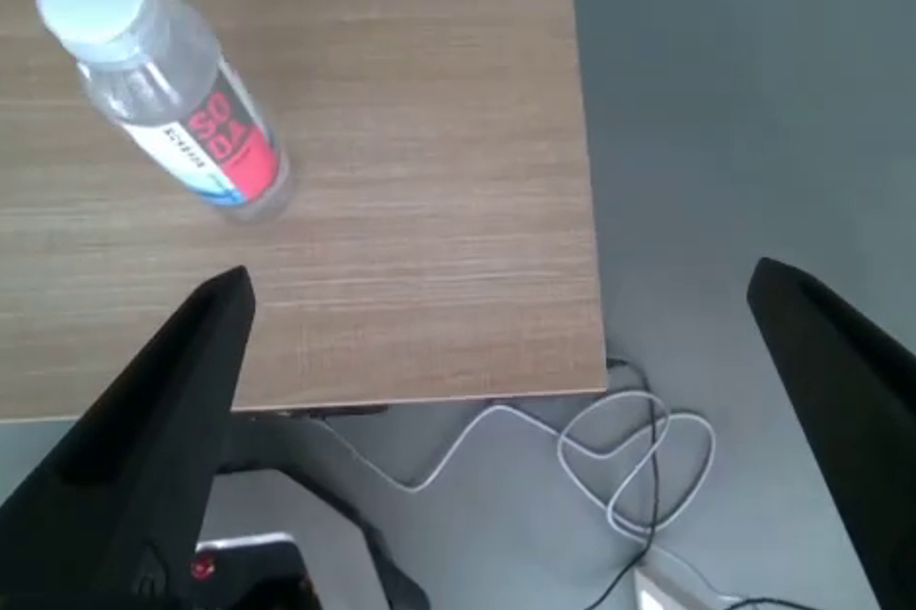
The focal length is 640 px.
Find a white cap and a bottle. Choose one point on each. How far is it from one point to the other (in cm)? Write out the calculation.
White cap: at (102, 4), depth: about 21.4 cm
Bottle: at (162, 84), depth: about 24.3 cm
Difference in the image plane: about 1.8 cm
Depth difference = 24.3 - 21.4 = 2.9 cm
Distance = sqrt(difference in the image plane^2 + depth difference^2) = sqrt(1.8^2 + 2.9^2) = 3.4 cm
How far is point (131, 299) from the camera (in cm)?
40.3
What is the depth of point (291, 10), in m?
0.434
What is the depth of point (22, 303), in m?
0.400
